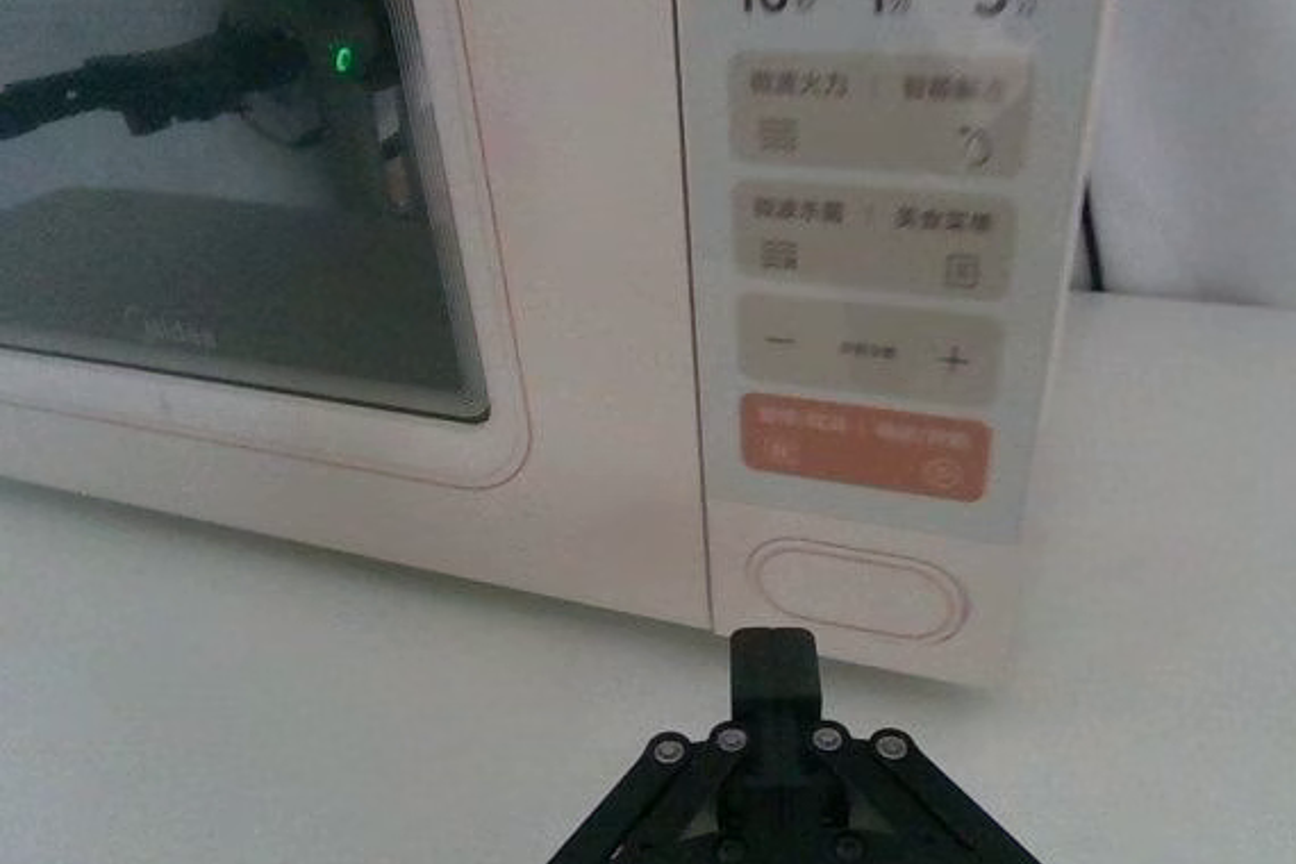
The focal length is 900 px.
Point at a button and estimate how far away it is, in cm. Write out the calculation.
Pixel: (842, 590)
Edge pixels: (746, 572), (970, 607)
Span in pixels = sqrt((970 - 746)**2 + (607 - 572)**2) = 227 px
True span ~ 5.9 cm
Distance = focal length * true span / span in pixels = 900 * 5.9 / 227 = 23.4 cm
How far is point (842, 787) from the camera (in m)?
0.136
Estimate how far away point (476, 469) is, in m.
0.257
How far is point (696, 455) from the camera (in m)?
0.229
